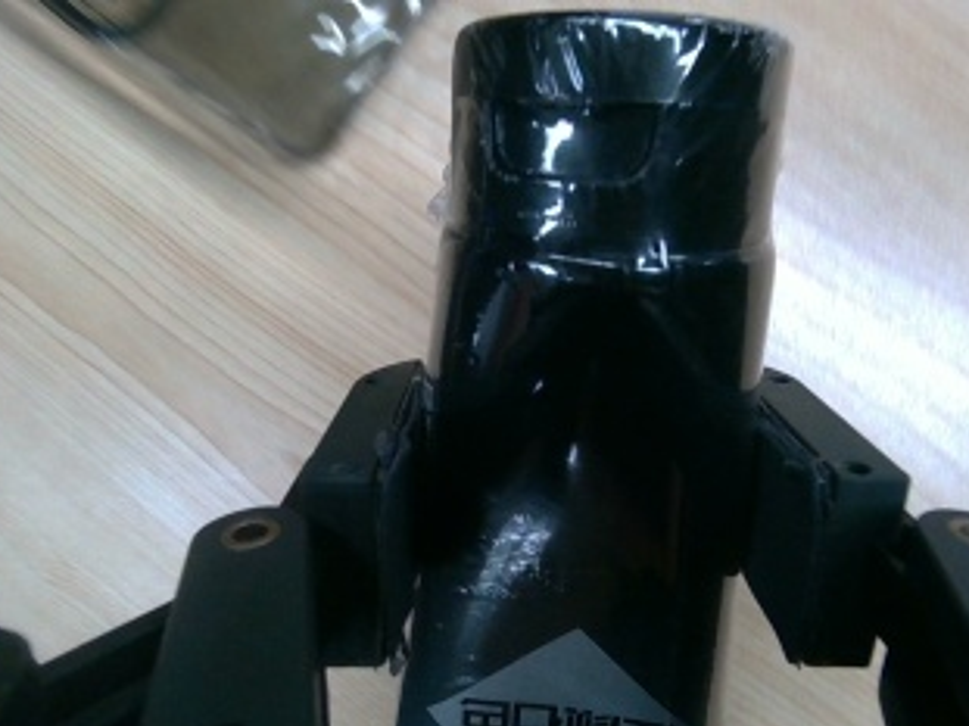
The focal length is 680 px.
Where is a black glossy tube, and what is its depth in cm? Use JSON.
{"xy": [593, 366], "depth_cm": 7.1}
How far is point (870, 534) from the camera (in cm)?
7.1
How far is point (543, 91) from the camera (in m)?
0.066
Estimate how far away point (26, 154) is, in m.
0.206
